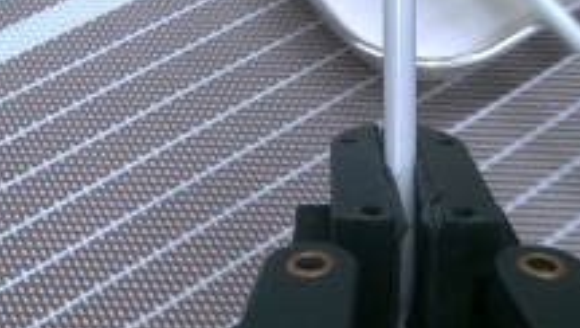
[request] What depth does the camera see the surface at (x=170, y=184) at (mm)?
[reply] 154 mm or so.
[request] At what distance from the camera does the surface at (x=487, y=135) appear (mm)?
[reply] Somewhere near 152 mm.
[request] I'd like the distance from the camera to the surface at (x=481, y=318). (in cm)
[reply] Estimated at 8.0 cm.
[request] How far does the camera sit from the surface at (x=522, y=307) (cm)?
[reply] That's 6.5 cm.
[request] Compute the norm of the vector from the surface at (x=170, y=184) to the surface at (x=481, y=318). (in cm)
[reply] The distance is about 9.6 cm.
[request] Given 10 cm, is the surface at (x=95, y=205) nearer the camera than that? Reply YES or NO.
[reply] NO
